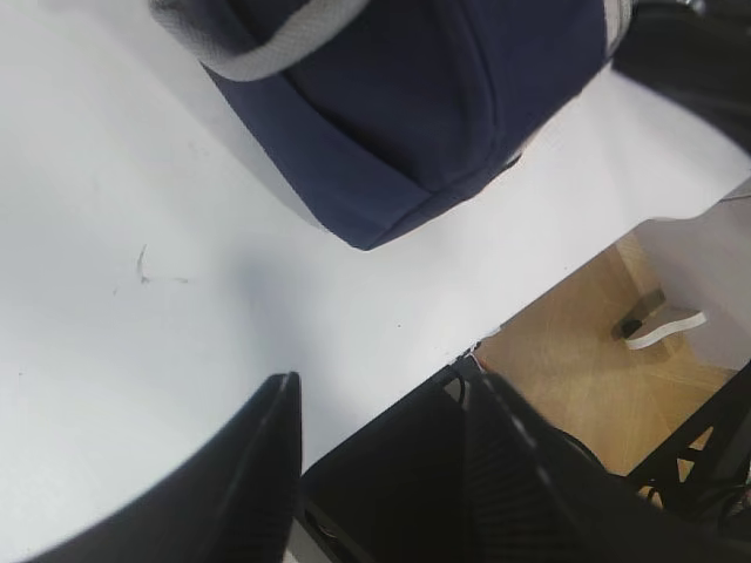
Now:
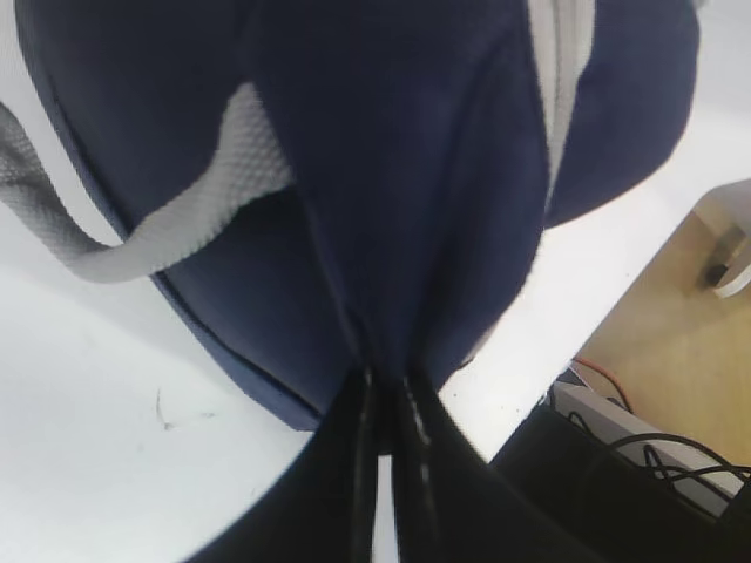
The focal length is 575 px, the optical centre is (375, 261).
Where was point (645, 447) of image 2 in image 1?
hidden
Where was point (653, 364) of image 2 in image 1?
[556, 392]
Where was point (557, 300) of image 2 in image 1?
[505, 271]
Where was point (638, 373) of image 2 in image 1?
[541, 397]
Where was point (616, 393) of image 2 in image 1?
hidden
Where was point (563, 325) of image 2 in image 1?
[504, 293]
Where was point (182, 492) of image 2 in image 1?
[142, 341]
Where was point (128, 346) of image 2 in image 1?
[127, 199]
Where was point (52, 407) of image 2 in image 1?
[44, 233]
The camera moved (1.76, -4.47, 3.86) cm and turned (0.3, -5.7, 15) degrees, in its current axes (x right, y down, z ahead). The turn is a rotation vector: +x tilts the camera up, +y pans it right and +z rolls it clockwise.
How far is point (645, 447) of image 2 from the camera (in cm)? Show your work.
In image 1: hidden, so can't triangulate
Depth ≈ 67.5 cm
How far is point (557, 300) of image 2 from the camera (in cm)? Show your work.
In image 1: (505, 271)
Lens distortion: small
With the camera's turn undone = (505, 271) rotated by (-0.3, 5.7, -15) degrees = (565, 232)
Parallax in y = 232 - 300 = -68 px
Pixels from centre = 232 - 261 = -29 px
Depth = (focal length × move down - pixels from centre × move ahead) / parallax = (575 × (-4.47) - (-29) × 3.86) / (-68) = (-2570.25 - (-111.94)) / (-68) = -2458.31 / (-68) = 36.2 cm
